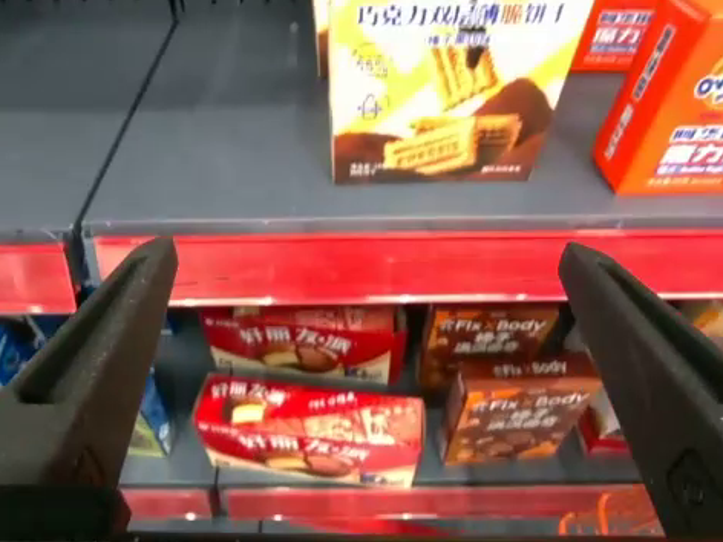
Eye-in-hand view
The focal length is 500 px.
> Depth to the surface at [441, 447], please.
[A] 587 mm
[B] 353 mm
[A] 587 mm
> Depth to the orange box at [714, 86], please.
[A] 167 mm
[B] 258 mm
[B] 258 mm
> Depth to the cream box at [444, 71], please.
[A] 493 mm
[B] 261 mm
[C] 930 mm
[B] 261 mm
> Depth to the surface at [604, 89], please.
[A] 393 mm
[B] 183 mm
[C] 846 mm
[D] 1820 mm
[A] 393 mm
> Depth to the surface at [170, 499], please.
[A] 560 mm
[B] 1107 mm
[A] 560 mm
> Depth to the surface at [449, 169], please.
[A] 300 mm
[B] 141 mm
[A] 300 mm
